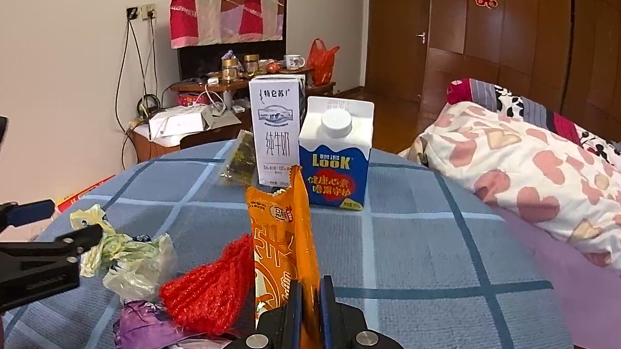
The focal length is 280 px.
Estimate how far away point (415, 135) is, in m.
2.414
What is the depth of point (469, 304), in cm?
18.9
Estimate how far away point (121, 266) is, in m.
0.193
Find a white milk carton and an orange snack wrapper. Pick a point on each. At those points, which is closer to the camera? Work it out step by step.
White milk carton: pixel (336, 136), depth ≈ 26.1 cm
Orange snack wrapper: pixel (285, 255), depth ≈ 14.0 cm
Comparison: 14.0 < 26.1
Answer: orange snack wrapper
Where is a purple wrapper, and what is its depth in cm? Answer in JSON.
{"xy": [144, 329], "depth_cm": 14.4}
